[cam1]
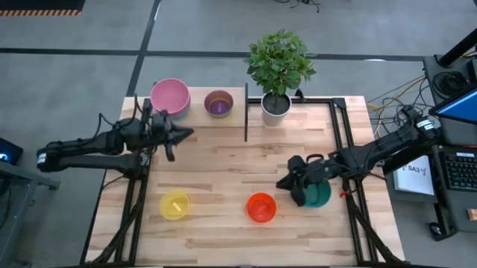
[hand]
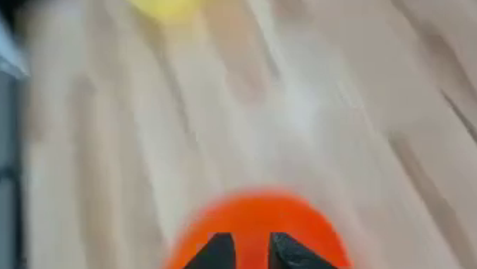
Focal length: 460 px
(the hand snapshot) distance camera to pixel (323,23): 15 inches
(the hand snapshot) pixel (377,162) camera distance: 12 inches
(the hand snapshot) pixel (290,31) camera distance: 16 inches
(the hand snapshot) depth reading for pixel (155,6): 18 inches
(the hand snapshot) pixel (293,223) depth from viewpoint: 11 inches
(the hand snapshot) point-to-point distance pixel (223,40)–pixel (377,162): 7 inches
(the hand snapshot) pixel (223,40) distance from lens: 17 inches
